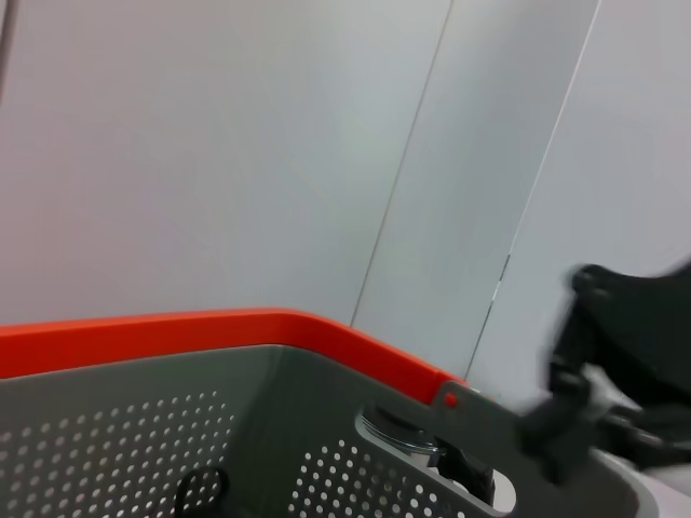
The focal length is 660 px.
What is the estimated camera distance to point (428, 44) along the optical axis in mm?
597

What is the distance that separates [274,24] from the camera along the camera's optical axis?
0.441m

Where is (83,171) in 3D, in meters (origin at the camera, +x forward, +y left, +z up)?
(0.371, 0.143, 0.052)

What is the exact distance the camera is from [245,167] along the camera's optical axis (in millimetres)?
469

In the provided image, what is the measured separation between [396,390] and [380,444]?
1.55 inches

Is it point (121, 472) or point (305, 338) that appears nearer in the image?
point (121, 472)

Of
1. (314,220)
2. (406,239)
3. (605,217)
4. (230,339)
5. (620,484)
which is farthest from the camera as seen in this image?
(605,217)

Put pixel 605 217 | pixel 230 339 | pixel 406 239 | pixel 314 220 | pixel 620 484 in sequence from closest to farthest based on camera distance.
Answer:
pixel 620 484 < pixel 230 339 < pixel 314 220 < pixel 406 239 < pixel 605 217

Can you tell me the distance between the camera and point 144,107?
1.263 feet

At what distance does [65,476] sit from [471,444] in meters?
0.231

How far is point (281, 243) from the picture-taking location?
53.4cm

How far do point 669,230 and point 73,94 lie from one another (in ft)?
2.513

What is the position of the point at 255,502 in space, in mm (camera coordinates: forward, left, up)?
(467, 59, -169)

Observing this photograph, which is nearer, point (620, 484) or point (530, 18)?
point (620, 484)

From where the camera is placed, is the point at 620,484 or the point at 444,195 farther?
the point at 444,195

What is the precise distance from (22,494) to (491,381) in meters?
0.782

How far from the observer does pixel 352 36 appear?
1.669ft

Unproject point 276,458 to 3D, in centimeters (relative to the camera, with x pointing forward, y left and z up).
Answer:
(46.2, 4.3, -13.6)

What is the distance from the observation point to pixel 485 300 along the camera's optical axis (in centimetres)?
97.3

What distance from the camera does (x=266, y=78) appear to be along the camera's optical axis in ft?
1.483

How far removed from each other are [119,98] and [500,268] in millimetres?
707

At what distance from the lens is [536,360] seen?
0.967 meters

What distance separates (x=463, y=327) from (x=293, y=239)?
0.470 m
